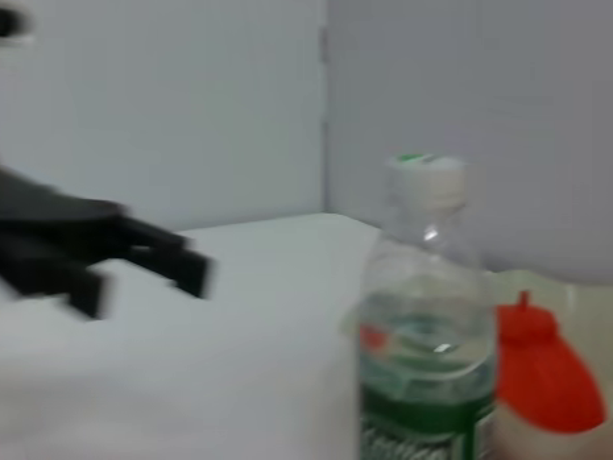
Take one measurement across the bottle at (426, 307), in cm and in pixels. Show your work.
Actual span: about 5.5 cm
Edges: (359, 307), (493, 307)
Apparent span = 493 - 359 = 134 px
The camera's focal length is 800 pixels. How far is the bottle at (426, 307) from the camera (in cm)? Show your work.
Distance = focal length * actual span / apparent span = 800 * 5.5 / 134 = 32.8 cm
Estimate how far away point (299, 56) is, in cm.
93.8
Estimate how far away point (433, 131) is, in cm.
81.0
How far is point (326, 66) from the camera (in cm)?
95.2
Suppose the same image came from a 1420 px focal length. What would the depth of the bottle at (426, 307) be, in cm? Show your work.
Distance = focal length * actual span / apparent span = 1420 * 5.5 / 134 = 58.3 cm
